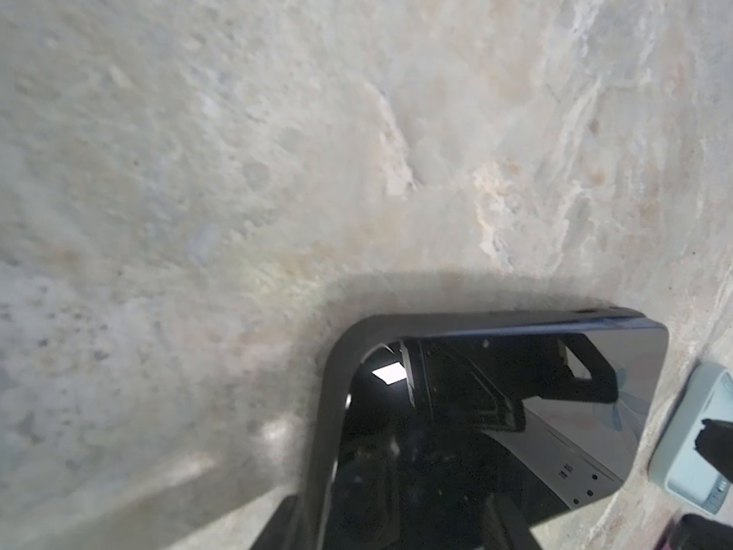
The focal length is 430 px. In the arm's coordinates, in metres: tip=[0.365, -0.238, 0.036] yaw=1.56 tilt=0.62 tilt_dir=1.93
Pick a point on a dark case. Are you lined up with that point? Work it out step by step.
Dark case: at (331, 402)
Going straight down, the gripper lands at: (366, 489)
Gap right in the picture ≈ -0.006 m
Gap up in the picture ≈ 0.022 m
Picture right, in the arm's axes = (cos(yaw), sin(yaw)) = (cos(1.56), sin(1.56)) = (0.011, 1.000)
Picture up, in the arm's axes = (-sin(yaw), cos(yaw)) = (-1.000, 0.011)
Move = gap right × picture right + gap up × picture up = -0.006 × (0.011, 1.000) + 0.022 × (-1.000, 0.011) = (-0.022, -0.006) m
New position = tip + move = (0.365, -0.238) + (-0.022, -0.006) = (0.343, -0.244) m
Distance to move = √((-0.022)² + (-0.006)²) = 0.023 m
Lined up (within 0.02 m)? 0.023 ≥ 0.02, so no
